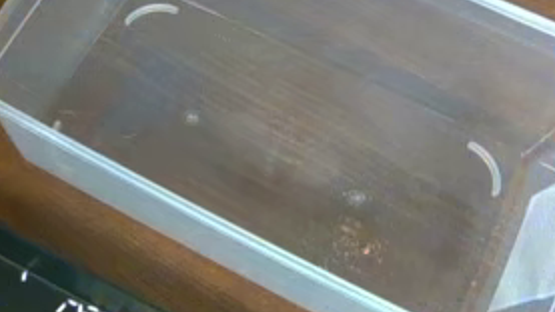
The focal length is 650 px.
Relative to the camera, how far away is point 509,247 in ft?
1.365

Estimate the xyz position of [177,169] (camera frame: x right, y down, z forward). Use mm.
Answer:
(-66, 8, 421)

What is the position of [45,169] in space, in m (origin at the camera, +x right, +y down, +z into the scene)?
(-0.149, 0.007, 0.402)

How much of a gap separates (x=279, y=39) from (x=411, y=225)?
15.6 cm

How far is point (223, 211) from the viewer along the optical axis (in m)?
0.413

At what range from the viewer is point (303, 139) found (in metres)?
0.445

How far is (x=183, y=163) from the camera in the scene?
423mm

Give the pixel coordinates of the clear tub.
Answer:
(299,115)

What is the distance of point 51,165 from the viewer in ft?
1.232

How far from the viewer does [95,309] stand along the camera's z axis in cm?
36.9

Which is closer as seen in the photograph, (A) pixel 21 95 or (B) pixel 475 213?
(A) pixel 21 95

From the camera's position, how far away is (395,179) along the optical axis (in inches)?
17.45

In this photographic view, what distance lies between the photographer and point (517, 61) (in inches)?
16.07

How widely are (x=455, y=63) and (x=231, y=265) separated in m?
0.184

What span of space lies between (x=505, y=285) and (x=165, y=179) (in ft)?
0.679

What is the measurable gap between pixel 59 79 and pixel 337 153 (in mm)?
190

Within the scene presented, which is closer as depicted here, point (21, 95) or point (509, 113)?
point (21, 95)

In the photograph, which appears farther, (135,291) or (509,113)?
(509,113)
